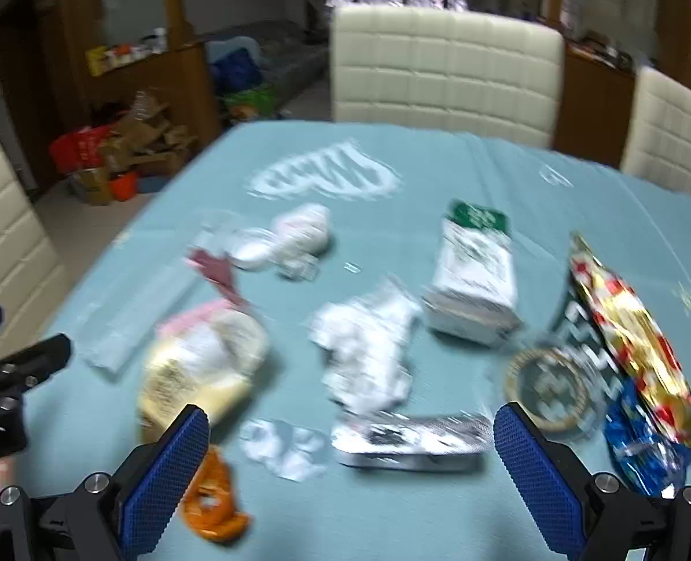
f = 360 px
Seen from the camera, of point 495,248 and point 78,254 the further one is point 78,254.
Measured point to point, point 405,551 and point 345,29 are 663mm apart.
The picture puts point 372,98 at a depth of 563mm.
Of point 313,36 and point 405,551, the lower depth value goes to point 405,551.
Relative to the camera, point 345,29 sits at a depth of 494mm.
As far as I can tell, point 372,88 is 553mm from the camera.
